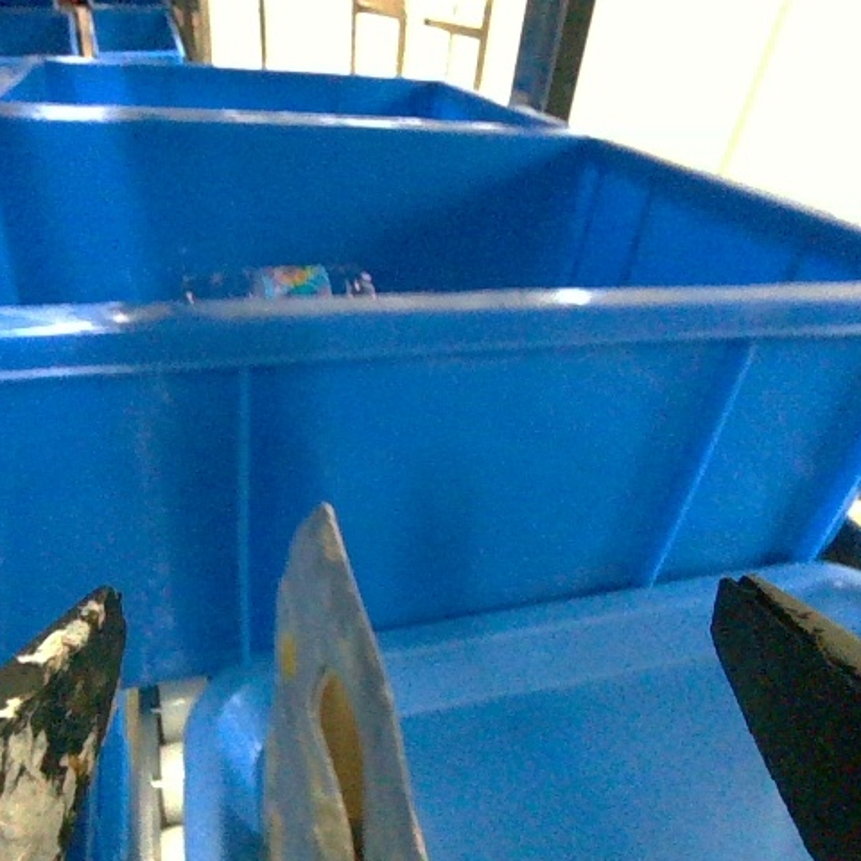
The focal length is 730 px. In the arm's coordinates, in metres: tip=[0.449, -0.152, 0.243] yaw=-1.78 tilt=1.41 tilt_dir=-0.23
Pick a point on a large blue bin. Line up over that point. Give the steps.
Large blue bin: at (608, 381)
Where the gripper would land: (403, 756)
Offset right in the image ≈ 0.087 m
Offset up in the image ≈ 0.157 m
Image right, in the arm's axes = (cos(yaw), sin(yaw)) = (cos(-1.78), sin(-1.78)) = (-0.208, -0.978)
Image up, in the arm's axes = (-sin(yaw), cos(yaw)) = (0.978, -0.208)
Move = offset right × image right + offset up × image up = 0.087 × (-0.208, -0.978) + 0.157 × (0.978, -0.208) = (0.135, -0.118) m
New position = tip + move = (0.449, -0.152) + (0.135, -0.118) = (0.584, -0.270) m
Length of the move = √(0.135² + (-0.118)²) = 0.179 m
Lined up before moving (within 0.02 m)? 0.179 ≥ 0.02, so no
